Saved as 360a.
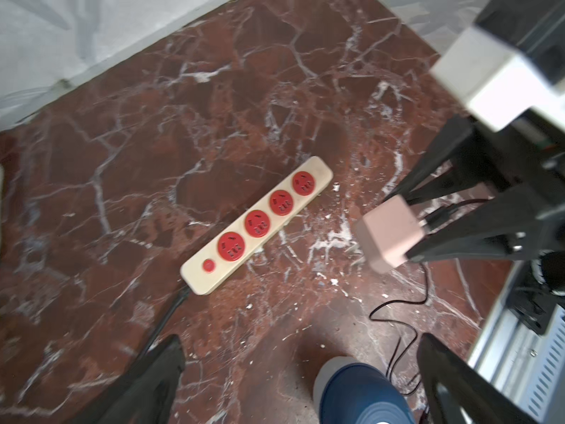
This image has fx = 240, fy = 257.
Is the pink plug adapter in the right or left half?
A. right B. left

A.

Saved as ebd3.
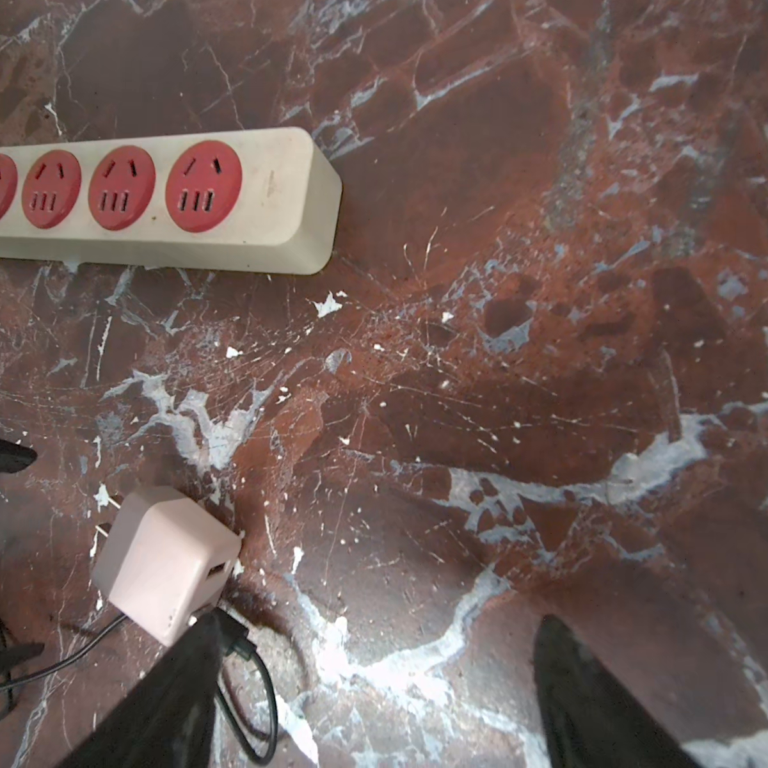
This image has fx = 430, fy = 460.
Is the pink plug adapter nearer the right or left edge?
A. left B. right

A.

